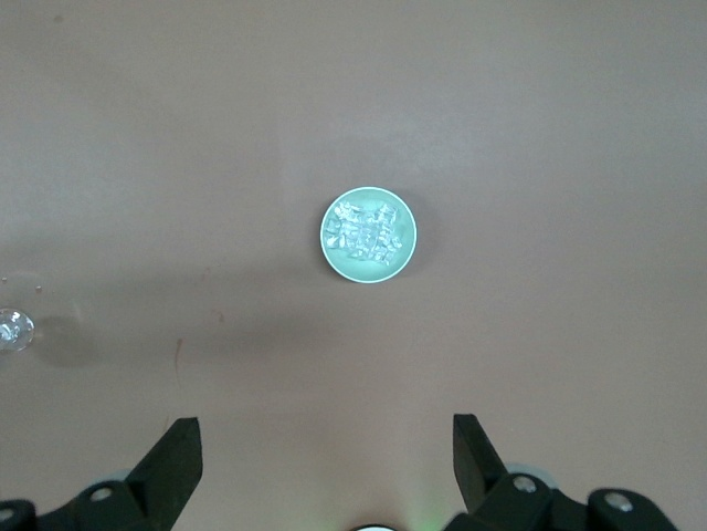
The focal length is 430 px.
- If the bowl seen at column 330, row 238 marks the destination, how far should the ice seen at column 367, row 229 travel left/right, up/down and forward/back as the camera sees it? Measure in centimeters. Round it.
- 5 cm left, 1 cm down, 1 cm back
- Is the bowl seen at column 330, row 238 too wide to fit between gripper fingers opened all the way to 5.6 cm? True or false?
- True
